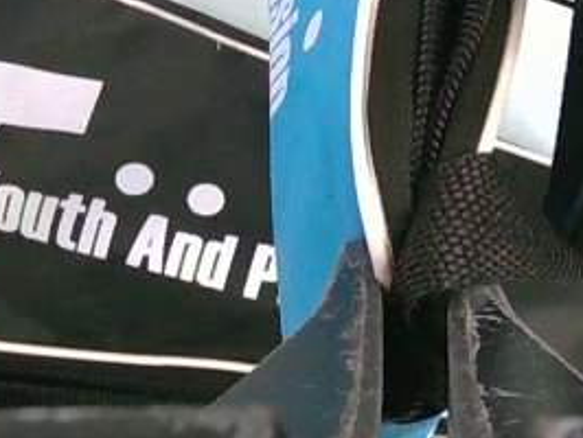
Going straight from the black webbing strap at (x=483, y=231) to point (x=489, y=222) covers 2 mm.
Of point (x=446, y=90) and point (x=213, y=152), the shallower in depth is point (x=446, y=90).
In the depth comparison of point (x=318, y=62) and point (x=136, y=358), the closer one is point (x=318, y=62).
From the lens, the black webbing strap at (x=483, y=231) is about 120 mm away.
